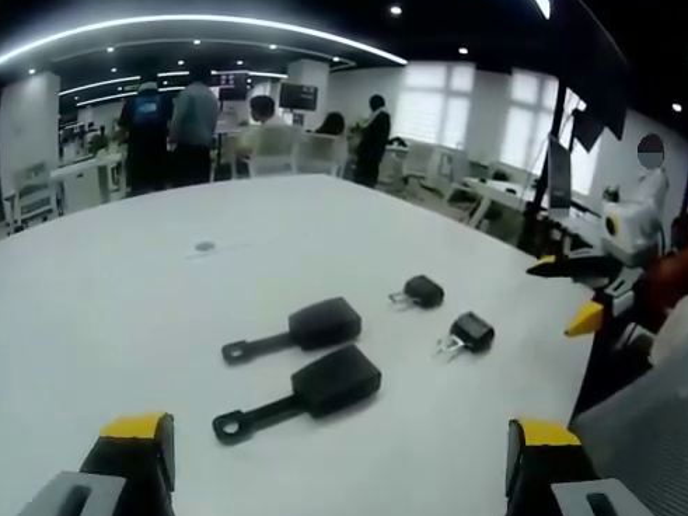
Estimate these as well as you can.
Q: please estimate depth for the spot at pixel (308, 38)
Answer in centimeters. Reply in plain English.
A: The spot at pixel (308, 38) has a depth from the camera of 423 centimeters.
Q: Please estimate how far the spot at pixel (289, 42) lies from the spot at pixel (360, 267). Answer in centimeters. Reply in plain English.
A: The actual distance between the spot at pixel (289, 42) and the spot at pixel (360, 267) is close to 562 centimeters.
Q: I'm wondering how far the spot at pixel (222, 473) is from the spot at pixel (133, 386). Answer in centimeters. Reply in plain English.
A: The straight-line distance between the spot at pixel (133, 386) and the spot at pixel (222, 473) is 13 centimeters.
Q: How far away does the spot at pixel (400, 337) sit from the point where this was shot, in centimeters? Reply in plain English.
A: The distance from the camera to the spot at pixel (400, 337) is 35 centimeters.
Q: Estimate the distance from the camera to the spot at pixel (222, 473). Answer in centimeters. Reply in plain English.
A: Relative to the camera, the spot at pixel (222, 473) sits at a depth of 17 centimeters.
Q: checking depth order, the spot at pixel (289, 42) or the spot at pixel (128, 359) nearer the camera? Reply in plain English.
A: The spot at pixel (289, 42) and the spot at pixel (128, 359) differ in depth, and the closer of them is the spot at pixel (128, 359).
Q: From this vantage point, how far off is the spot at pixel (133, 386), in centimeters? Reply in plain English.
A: The image puts the spot at pixel (133, 386) at a depth of 21 centimeters.
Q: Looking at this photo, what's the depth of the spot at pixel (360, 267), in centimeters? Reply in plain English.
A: Judging by eye, the spot at pixel (360, 267) is 50 centimeters from the camera.
